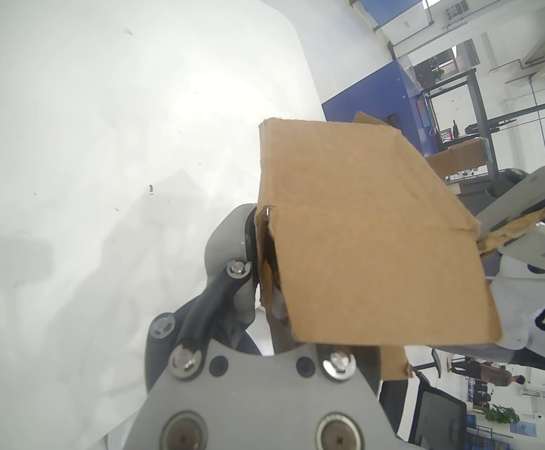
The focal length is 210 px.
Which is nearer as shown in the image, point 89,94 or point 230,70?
point 89,94

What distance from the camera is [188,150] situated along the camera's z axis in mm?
273

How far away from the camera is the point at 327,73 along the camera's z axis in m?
2.293

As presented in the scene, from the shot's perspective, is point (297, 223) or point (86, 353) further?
point (86, 353)

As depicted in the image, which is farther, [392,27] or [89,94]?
[392,27]

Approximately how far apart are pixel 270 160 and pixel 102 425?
0.922 feet

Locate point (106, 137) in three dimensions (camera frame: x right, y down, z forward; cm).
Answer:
(-17.8, -9.4, 20.5)

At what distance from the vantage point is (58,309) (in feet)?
0.527

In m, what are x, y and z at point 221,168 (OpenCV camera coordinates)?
(-0.077, -0.086, 0.307)

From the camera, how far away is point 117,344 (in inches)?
7.41

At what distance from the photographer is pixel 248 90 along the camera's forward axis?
0.374m

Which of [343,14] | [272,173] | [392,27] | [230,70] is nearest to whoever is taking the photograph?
[272,173]

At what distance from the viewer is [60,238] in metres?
0.169

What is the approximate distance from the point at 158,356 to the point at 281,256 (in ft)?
0.169

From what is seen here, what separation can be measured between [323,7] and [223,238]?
3.934 metres

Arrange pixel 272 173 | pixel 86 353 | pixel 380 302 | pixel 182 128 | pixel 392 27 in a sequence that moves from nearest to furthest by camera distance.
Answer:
pixel 380 302 < pixel 272 173 < pixel 86 353 < pixel 182 128 < pixel 392 27

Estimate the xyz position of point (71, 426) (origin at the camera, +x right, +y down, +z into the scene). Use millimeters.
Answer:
(-178, 179, 150)

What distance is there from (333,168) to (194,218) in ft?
0.711

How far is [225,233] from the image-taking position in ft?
0.346

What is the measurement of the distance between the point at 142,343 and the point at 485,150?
3.170 feet

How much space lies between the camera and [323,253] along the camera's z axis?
0.238ft

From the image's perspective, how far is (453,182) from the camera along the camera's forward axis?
1462 mm

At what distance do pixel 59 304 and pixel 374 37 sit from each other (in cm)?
647.4
